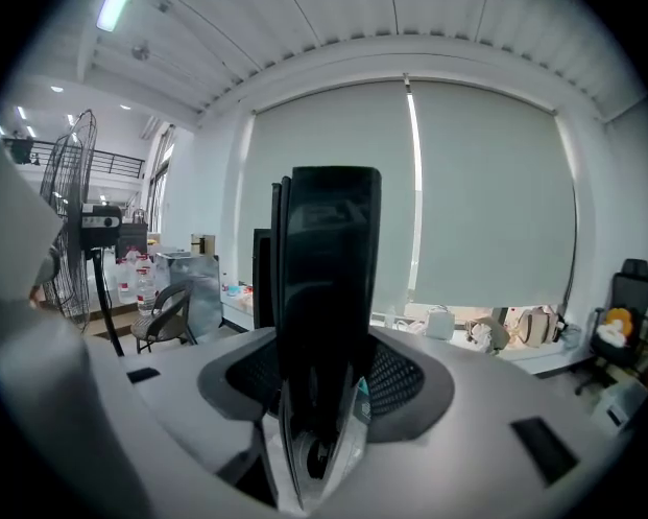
- camera-to-spot at pixel <340, 126> distance (centimeters): 112.4
- the spot at pixel <302, 110> distance from viewpoint (centimeters): 123.7
- the spot at pixel <440, 231> range from camera (centimeters): 94.8
- the spot at pixel <407, 272> compared to the fridge door at <328, 262>, nearer: fridge door at <328, 262>
- the spot at pixel <393, 237> depth (from camera) (centimeters): 108.3
- the spot at pixel <393, 237> → the fridge door at <328, 262> length (centimeters): 112.8
- the spot at pixel <285, 164> depth (centimeters): 136.1
- camera range to the spot at pixel <221, 282> (centimeters): 153.9
